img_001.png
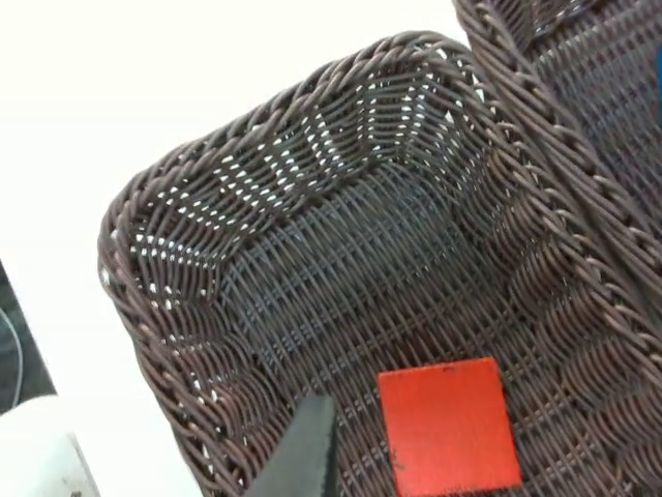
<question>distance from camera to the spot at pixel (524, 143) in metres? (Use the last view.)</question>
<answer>0.268 meters</answer>
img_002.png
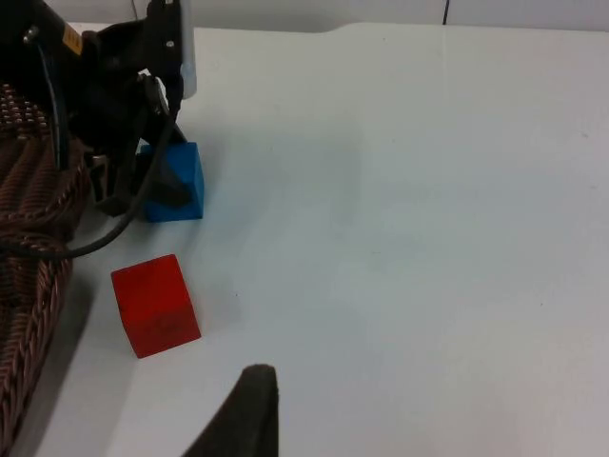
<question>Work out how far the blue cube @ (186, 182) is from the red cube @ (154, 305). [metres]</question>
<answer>0.124 meters</answer>
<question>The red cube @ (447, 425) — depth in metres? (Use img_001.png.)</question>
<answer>0.250 meters</answer>
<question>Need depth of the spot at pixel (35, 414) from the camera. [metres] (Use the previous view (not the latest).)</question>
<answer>0.587 meters</answer>
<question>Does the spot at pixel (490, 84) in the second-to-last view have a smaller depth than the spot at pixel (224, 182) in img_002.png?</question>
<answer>yes</answer>
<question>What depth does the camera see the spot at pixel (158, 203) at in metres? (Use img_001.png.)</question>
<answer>0.285 meters</answer>
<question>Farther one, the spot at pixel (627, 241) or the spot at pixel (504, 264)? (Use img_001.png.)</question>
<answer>the spot at pixel (504, 264)</answer>
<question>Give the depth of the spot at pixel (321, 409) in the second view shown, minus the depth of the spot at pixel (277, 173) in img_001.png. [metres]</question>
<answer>0.093 meters</answer>
